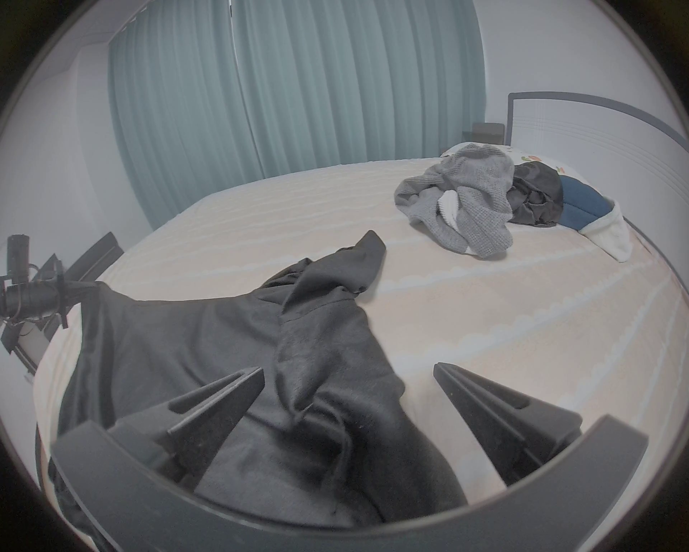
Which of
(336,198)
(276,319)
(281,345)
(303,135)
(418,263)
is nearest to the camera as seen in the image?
(281,345)

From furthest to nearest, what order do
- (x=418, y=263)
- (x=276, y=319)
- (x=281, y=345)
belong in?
(x=418, y=263)
(x=276, y=319)
(x=281, y=345)

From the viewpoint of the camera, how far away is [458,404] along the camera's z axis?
6.6 centimetres

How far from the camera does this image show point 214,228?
0.404m

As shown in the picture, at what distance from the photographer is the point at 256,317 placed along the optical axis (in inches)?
5.99

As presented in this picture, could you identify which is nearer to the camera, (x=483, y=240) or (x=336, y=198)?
(x=483, y=240)

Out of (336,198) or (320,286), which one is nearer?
(320,286)

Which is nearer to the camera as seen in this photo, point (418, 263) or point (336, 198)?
point (418, 263)

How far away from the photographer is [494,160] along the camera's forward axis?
190 millimetres

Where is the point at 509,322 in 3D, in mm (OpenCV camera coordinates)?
(140, 39, 122)

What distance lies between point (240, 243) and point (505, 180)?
1.378 ft

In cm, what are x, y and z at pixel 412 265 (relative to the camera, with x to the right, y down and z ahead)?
(7.4, -1.1, 19.4)

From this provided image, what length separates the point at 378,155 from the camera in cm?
116.4

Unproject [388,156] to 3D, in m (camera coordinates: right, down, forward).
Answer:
(0.318, -0.852, 1.165)

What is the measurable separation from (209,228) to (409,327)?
0.517 meters

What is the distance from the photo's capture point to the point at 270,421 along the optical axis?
0.298 ft

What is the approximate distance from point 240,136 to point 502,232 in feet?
5.316

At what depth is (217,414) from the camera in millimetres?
50

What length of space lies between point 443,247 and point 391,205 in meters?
0.161

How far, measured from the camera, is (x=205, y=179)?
49.14 inches

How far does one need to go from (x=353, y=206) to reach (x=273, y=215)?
0.180 m

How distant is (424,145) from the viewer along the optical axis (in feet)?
3.642

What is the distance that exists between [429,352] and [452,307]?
1.95 inches
